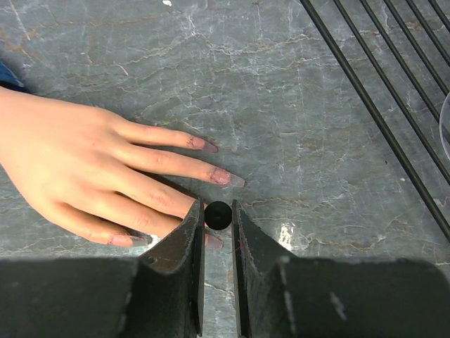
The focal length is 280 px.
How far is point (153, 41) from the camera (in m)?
0.220
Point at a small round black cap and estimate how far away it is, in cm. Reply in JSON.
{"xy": [218, 213], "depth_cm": 13.5}
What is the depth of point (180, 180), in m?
0.204
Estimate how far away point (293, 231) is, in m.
0.191
